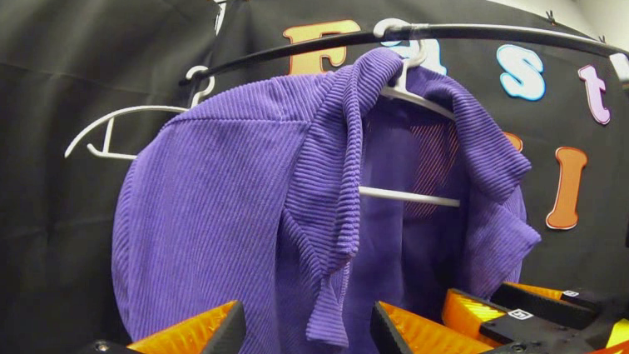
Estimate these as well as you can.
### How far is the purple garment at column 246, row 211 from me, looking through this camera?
Close to 17.5 cm.

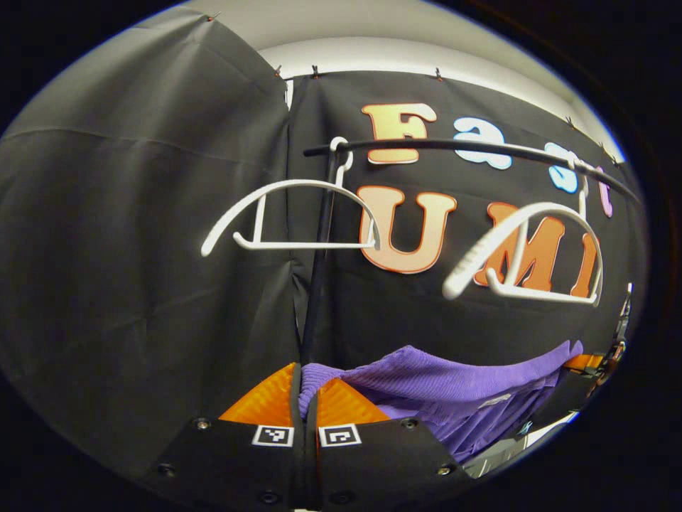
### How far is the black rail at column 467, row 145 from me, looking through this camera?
Close to 21.4 cm.

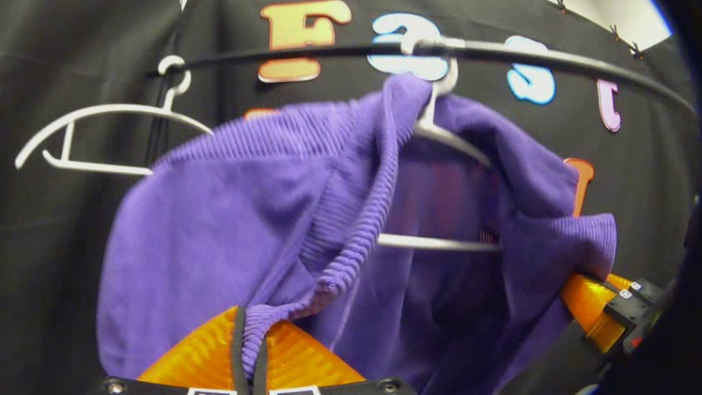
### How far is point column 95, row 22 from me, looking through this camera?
Close to 38.5 cm.

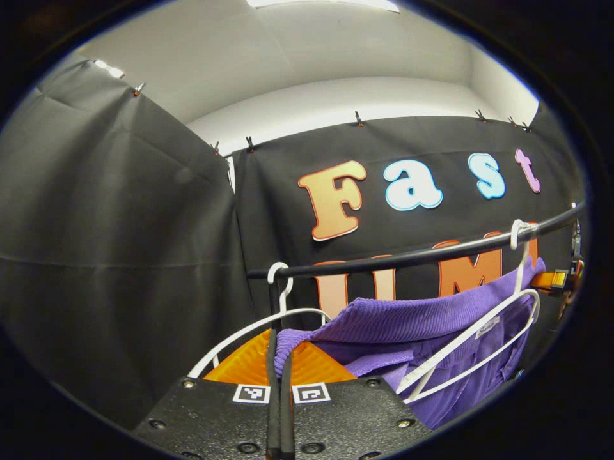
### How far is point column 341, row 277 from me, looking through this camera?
Close to 71.4 cm.

